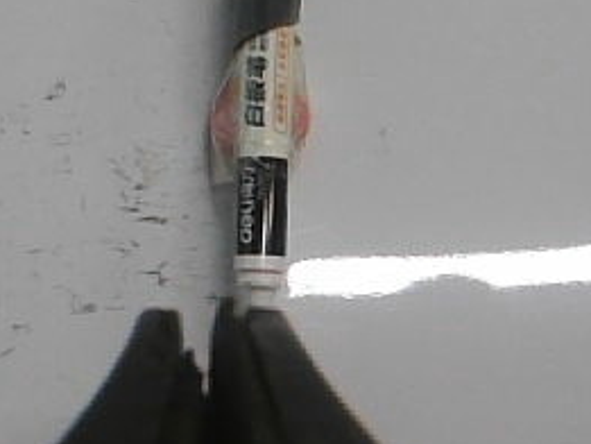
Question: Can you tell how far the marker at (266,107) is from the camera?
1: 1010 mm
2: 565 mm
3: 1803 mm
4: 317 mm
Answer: 4

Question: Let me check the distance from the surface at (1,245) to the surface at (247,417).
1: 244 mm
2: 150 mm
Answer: 1

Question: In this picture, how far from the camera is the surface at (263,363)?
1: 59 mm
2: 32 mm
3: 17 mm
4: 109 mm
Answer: 4

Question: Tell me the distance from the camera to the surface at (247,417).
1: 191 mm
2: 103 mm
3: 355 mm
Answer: 2

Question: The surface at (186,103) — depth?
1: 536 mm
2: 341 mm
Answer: 2

